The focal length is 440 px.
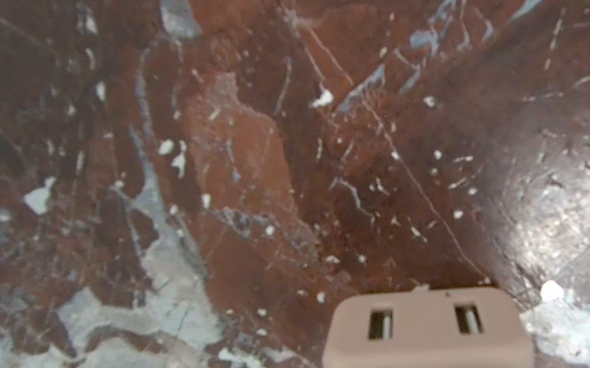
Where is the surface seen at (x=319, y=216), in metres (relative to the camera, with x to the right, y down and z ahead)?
(0.006, 0.007, 0.099)

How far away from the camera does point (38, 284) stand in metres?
0.120

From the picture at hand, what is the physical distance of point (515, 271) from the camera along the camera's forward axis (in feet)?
0.300

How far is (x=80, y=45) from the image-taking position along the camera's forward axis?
10.2 cm

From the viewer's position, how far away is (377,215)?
0.096 metres

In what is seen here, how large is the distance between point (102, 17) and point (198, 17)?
19 millimetres

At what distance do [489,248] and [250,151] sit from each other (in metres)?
0.057

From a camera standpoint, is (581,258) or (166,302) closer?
(581,258)

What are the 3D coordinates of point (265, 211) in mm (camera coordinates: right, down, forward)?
(-5, 6, 102)

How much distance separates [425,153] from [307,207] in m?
0.028

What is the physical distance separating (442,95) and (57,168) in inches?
3.36

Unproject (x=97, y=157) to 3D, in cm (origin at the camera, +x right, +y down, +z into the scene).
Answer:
(-4.1, -0.5, 10.8)

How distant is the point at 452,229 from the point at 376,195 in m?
0.018

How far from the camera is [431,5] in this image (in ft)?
0.270

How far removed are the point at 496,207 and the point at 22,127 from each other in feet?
0.339

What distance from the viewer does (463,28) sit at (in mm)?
82

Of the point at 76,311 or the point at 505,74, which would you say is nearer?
the point at 505,74

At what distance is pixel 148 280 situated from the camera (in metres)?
0.114

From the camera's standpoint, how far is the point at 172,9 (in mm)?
95

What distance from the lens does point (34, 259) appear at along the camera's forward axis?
0.119 meters
